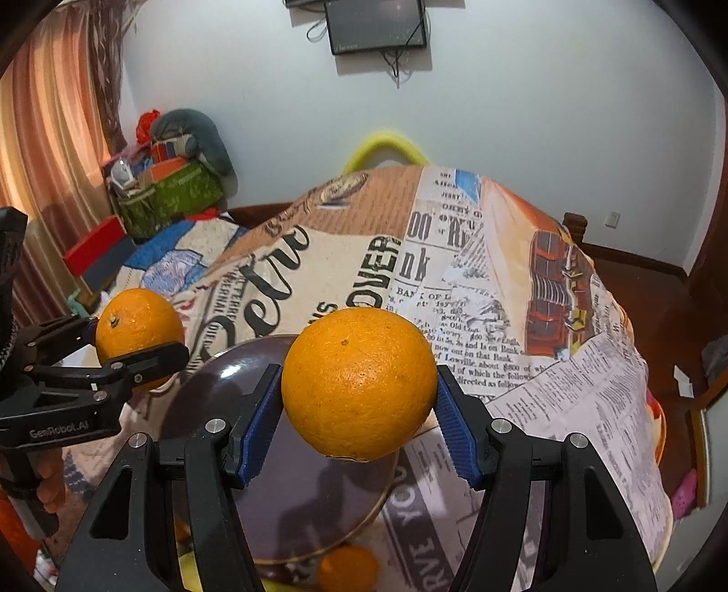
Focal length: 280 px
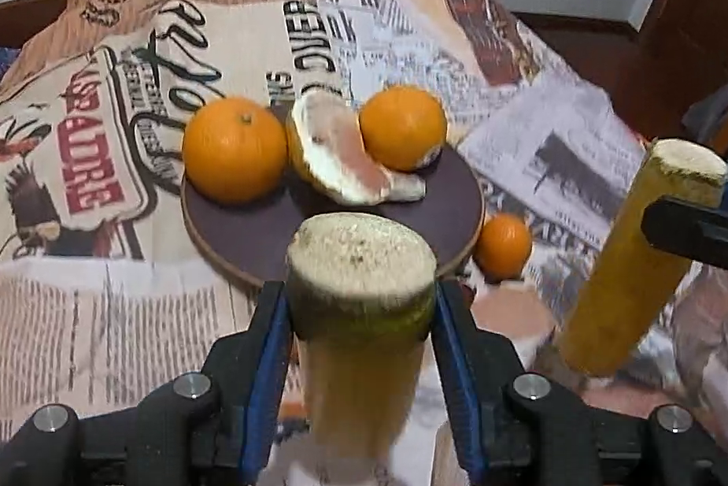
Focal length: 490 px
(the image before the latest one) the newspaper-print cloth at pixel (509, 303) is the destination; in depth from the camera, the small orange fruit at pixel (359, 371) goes farther
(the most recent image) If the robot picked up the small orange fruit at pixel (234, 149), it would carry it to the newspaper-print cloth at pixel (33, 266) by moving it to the left in the frame.
